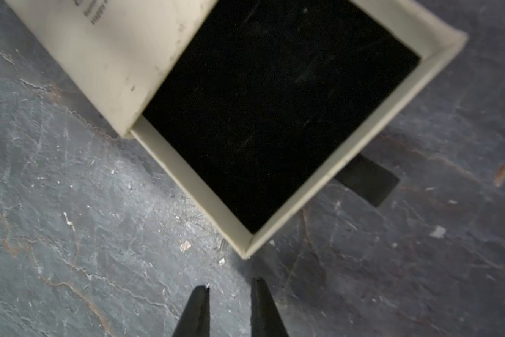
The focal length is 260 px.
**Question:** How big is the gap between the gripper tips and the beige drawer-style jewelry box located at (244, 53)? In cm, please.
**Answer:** 9

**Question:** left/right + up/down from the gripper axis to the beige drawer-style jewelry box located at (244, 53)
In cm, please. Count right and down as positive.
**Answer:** 1, -8

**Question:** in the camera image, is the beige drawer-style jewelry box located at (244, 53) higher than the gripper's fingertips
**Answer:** yes

